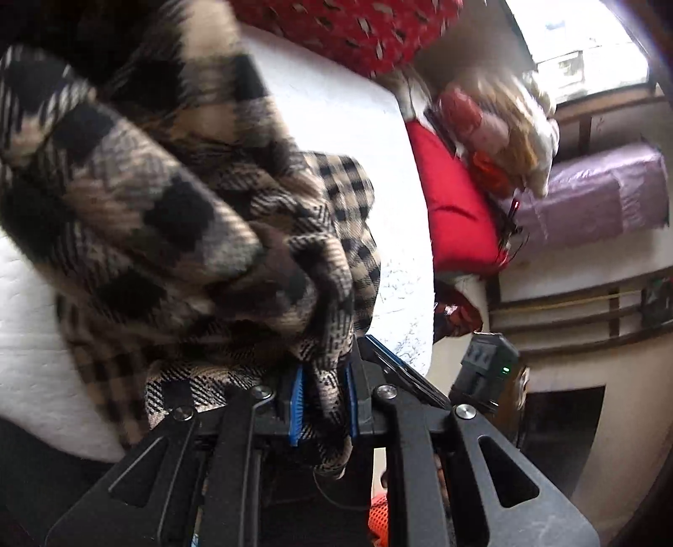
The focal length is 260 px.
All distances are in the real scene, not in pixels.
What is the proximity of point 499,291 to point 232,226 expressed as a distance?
2442 millimetres

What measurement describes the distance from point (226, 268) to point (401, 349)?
0.34m

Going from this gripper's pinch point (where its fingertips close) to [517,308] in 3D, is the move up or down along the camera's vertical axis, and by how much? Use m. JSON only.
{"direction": "down", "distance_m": 0.240}

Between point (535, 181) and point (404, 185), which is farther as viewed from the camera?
point (535, 181)

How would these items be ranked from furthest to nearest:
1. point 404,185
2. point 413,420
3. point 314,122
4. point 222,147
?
1. point 404,185
2. point 314,122
3. point 222,147
4. point 413,420

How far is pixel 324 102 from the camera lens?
1.156ft

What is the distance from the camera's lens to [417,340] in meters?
0.39

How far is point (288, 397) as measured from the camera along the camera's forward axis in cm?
8.1

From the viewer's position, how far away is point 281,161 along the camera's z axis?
0.307ft

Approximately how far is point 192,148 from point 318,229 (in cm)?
6.7

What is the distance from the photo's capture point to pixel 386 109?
0.49 meters

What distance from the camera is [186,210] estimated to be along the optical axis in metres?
0.07

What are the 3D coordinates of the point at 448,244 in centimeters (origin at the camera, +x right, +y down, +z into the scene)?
(31.6, -8.5, 62.6)

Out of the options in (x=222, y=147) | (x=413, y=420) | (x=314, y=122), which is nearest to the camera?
(x=413, y=420)

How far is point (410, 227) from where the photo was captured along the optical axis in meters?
0.43

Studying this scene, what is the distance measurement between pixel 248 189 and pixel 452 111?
868mm

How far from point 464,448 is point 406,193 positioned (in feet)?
1.51

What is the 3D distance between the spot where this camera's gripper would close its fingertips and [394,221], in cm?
31.6

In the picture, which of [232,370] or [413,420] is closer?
[413,420]

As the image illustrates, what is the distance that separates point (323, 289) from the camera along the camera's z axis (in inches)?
3.61

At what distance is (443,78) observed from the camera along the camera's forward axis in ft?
2.27

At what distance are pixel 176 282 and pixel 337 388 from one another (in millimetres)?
72

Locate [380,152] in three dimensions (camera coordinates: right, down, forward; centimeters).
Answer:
(9.6, -22.2, 42.2)

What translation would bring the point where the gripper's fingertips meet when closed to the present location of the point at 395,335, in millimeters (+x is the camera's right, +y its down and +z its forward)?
(98, 48, 226)

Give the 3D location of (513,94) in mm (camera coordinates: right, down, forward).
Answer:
(662, -648, 566)

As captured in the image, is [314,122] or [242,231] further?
[314,122]

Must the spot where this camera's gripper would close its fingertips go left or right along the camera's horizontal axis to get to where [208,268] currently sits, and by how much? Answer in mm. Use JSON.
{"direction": "left", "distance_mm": 37}
